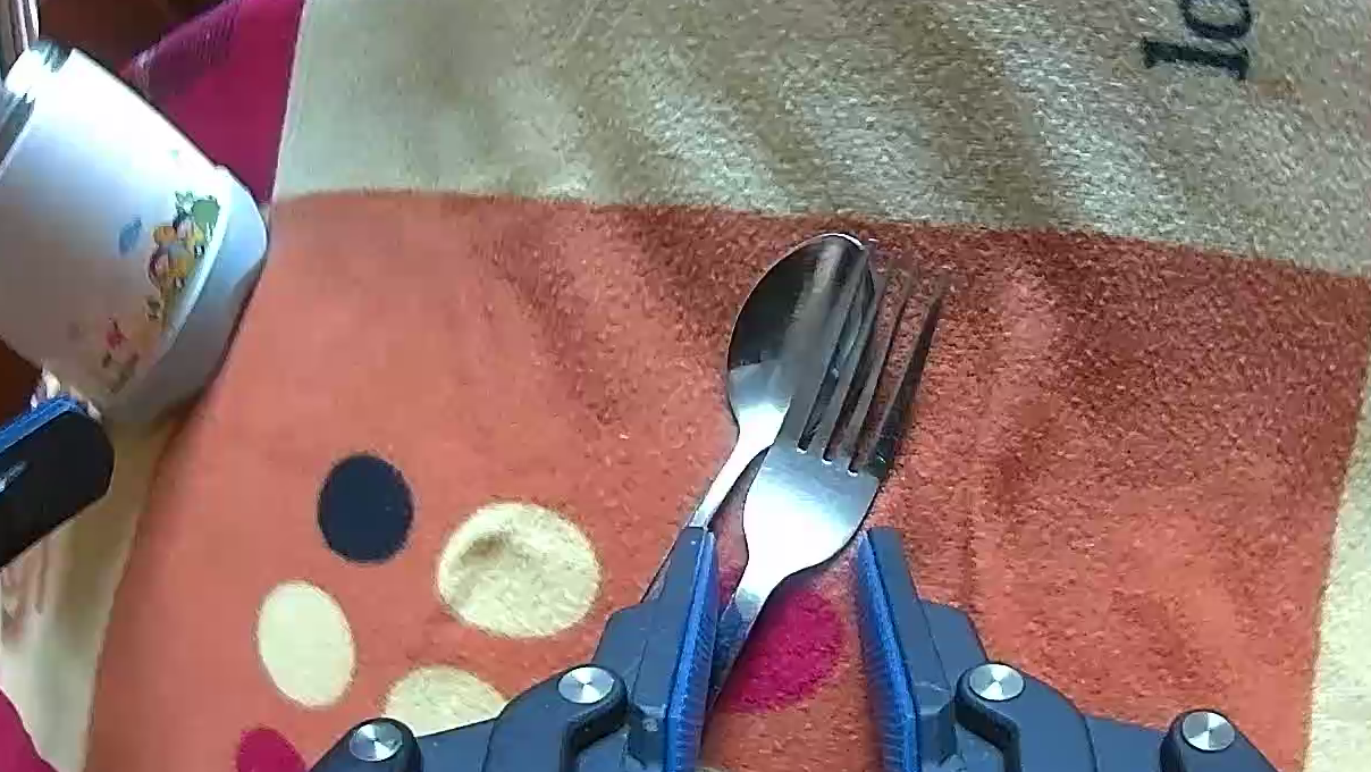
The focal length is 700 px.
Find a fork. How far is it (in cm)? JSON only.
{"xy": [814, 488], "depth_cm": 13.1}
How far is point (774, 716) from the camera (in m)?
0.116
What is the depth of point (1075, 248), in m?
0.128
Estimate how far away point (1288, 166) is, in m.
0.112
